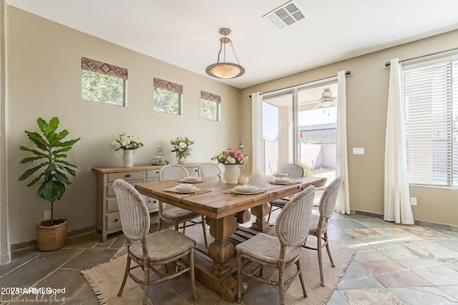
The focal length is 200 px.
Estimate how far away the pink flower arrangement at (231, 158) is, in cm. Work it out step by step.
Edges: (211, 157), (247, 159)
Actual size: about 38.8 cm
Apparent size = sqrt((247 - 211)^2 + (159 - 157)^2) = 36 px
Distance = focal length * actual size / apparent size = 200 * 38.8 / 36 = 215.6 cm
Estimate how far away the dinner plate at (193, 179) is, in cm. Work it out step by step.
Edges: (183, 179), (201, 179)
Actual size: about 22.3 cm
Apparent size = 201 - 183 = 18 px
Distance = focal length * actual size / apparent size = 200 * 22.3 / 18 = 247.8 cm
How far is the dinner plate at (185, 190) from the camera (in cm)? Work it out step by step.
Edges: (171, 190), (200, 190)
Actual size: about 26.2 cm
Apparent size = 200 - 171 = 29 px
Distance = focal length * actual size / apparent size = 200 * 26.2 / 29 = 180.7 cm
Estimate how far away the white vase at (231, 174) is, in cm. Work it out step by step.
Edges: (232, 164), (232, 184)
Actual size: about 22.1 cm
Apparent size = 184 - 164 = 20 px
Distance = focal length * actual size / apparent size = 200 * 22.1 / 20 = 221.0 cm
